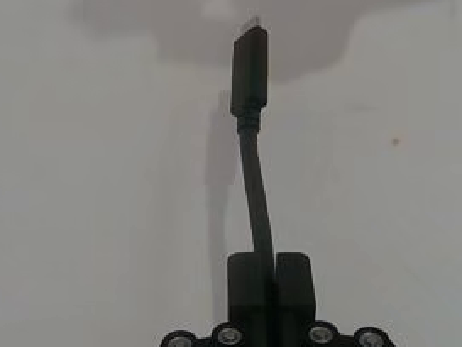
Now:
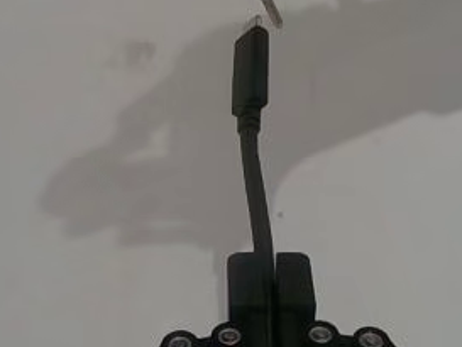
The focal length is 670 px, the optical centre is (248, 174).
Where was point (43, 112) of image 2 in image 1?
out of view
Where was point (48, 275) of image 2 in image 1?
[34, 177]
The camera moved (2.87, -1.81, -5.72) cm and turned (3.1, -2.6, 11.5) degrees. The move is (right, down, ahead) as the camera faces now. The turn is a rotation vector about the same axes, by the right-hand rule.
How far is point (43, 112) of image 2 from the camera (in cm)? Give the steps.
In image 1: out of view, so can't triangulate
Depth by eye ≈ 38.4 cm
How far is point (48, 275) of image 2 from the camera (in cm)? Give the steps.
In image 1: (34, 177)
Lens distortion: small
Corrected for the turn = (34, 177) rotated by (-3.1, 2.6, -11.5) degrees = (75, 252)
Shift in x = 75 - 48 = 27 px
Pixels from centre = 75 - 248 = -173 px
Depth = (focal length · move right - pixels from centre · move ahead) / shift = (670 · 2.87 - (-173) · (-5.72)) / 27 = (1922.9 - 989.56) / 27 = 933.34 / 27 = 34.6 cm
